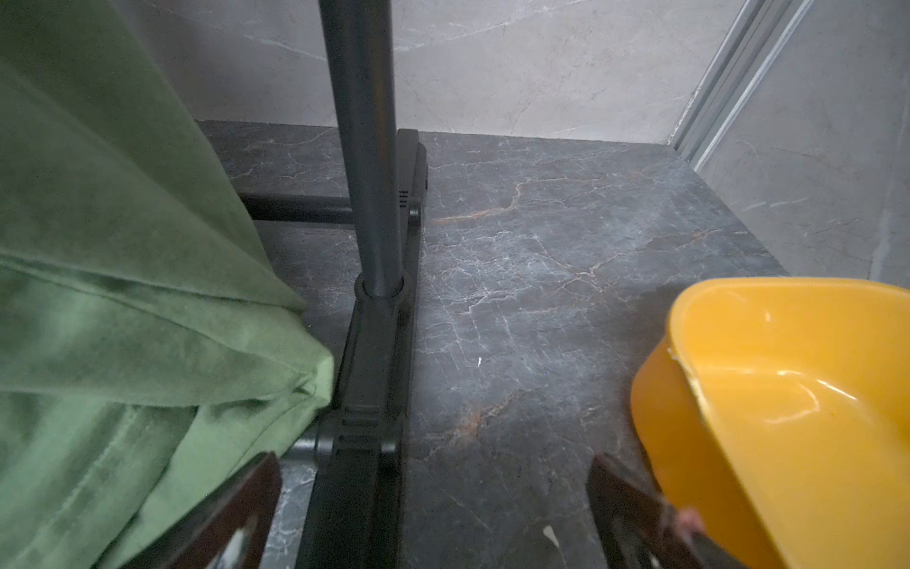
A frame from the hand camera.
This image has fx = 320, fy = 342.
quick check: the yellow tray near (772, 384) left or right of the tool tip Answer: right
What forward distance along the gripper's axis separates the fingertips from the yellow tray near (772, 384)? Answer: 8.6 cm
